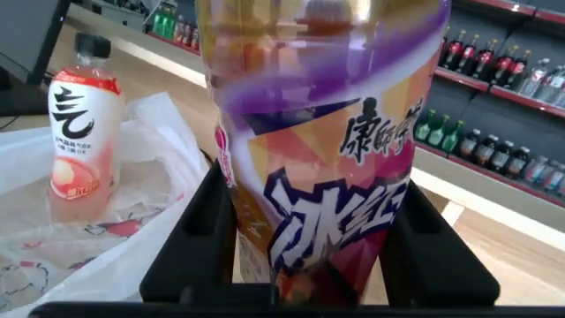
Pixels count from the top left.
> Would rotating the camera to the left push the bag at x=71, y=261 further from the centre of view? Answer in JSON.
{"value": "no"}
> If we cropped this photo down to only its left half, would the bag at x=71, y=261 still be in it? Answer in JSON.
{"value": "yes"}
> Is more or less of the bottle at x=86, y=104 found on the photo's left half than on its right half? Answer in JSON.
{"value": "more"}
